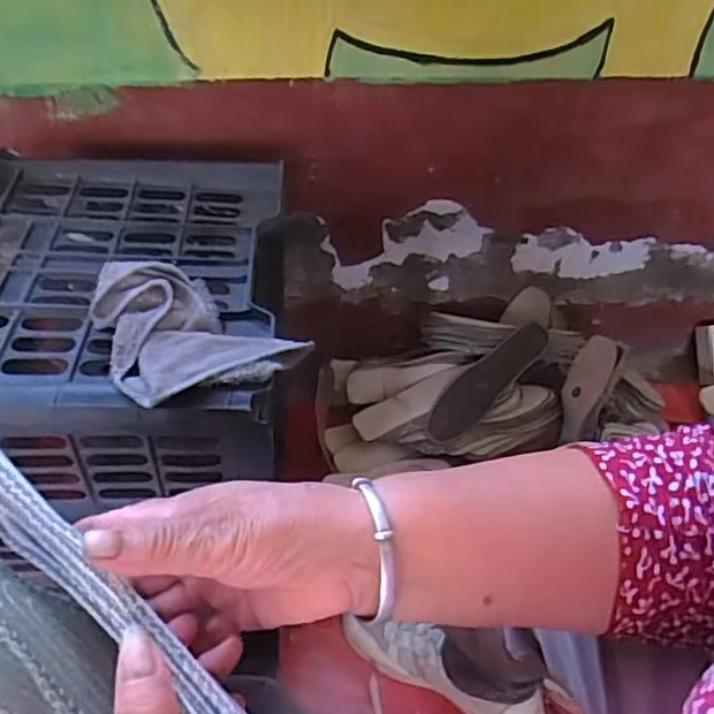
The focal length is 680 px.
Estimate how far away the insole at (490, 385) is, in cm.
97.1
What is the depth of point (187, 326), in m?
0.457
